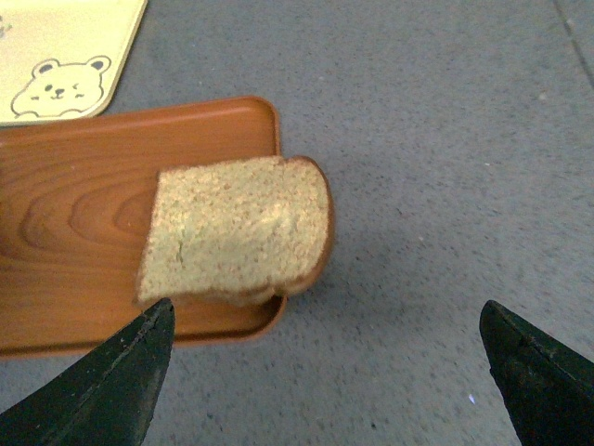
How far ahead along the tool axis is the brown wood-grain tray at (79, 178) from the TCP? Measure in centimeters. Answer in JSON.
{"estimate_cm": 23.9}

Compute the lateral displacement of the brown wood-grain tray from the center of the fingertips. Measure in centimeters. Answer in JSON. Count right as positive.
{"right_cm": -21.0}

